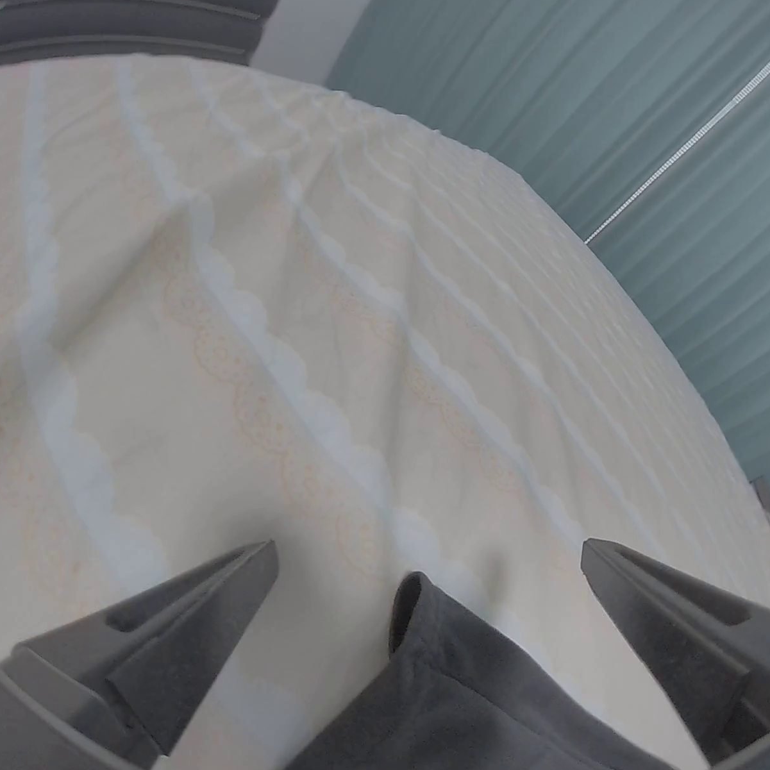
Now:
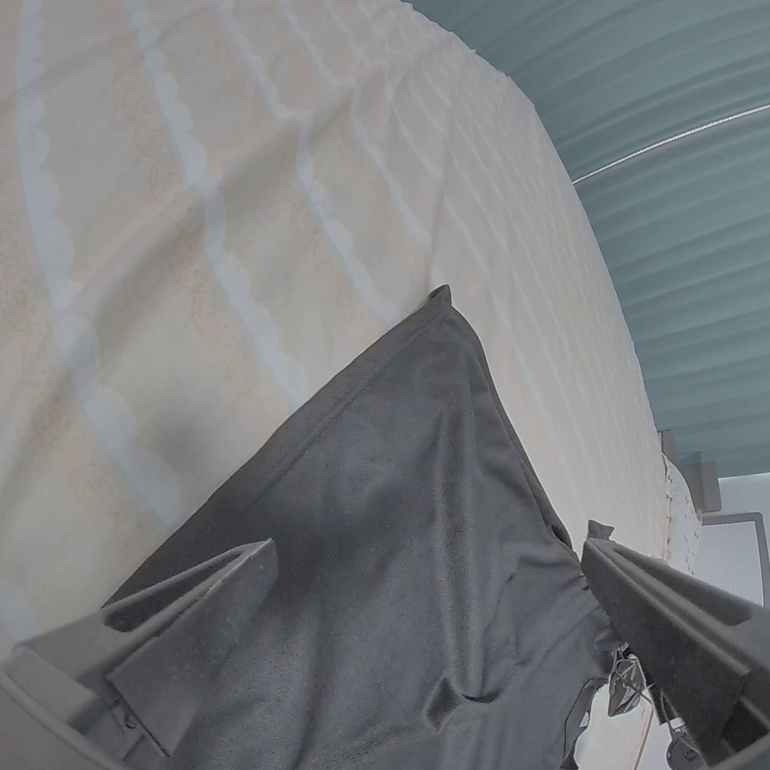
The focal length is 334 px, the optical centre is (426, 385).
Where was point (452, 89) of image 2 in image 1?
[413, 170]
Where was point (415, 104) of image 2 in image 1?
[347, 199]
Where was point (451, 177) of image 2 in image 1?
[423, 297]
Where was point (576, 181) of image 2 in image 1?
[591, 237]
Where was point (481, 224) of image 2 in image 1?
[490, 360]
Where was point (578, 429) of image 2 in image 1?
hidden
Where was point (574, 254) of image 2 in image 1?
[622, 330]
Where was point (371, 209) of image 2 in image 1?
[220, 453]
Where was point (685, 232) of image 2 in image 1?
[720, 256]
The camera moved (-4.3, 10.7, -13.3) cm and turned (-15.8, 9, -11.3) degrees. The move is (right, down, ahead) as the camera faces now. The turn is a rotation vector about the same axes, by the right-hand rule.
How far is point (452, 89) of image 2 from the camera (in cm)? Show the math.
In image 1: (413, 170)
Lens distortion: too large to triangulate
Depth ≈ 39.5 cm
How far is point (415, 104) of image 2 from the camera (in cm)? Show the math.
In image 1: (347, 199)
Lens distortion: too large to triangulate
Depth ≈ 30.2 cm
